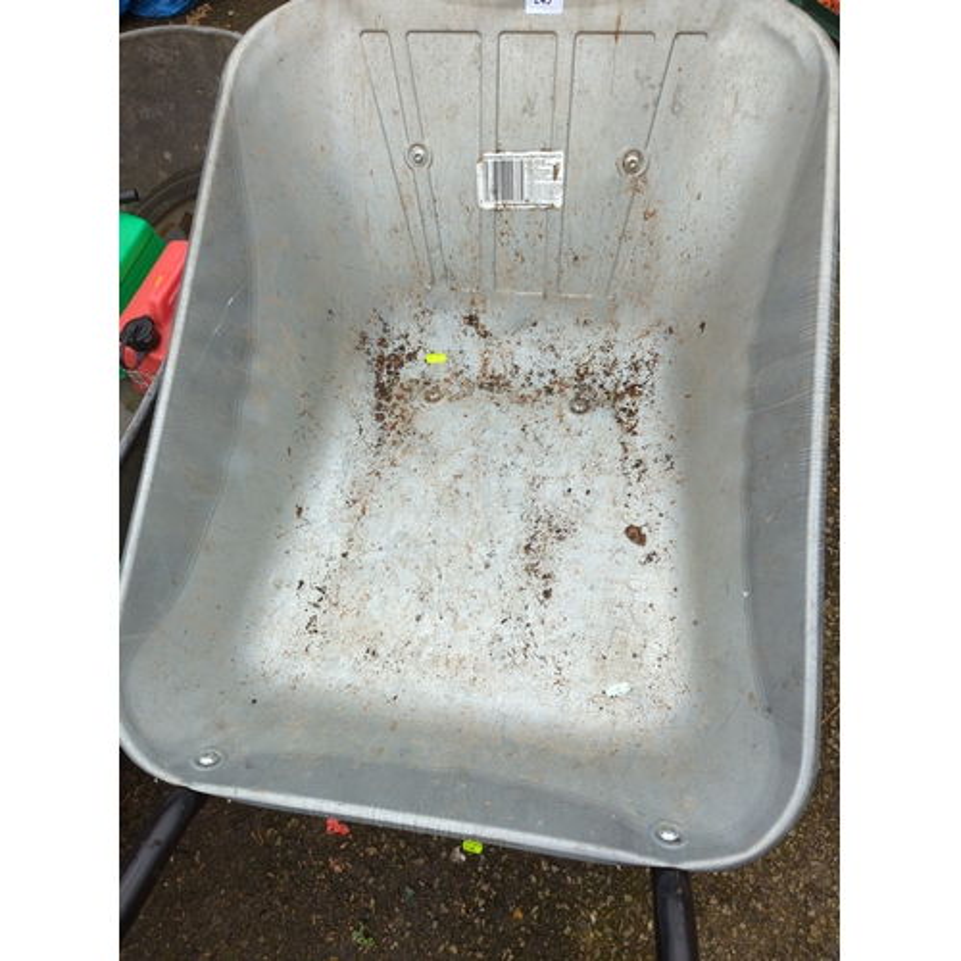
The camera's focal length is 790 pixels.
viewer distance to the green plastic container at (137, 254): 106 cm
the red plastic object at (156, 310) to the green plastic container at (137, 254) dist: 9 cm
distance from the point at (404, 343) to the point at (344, 285): 12 cm
3D dist the point at (337, 197) to the point at (665, 45): 43 cm
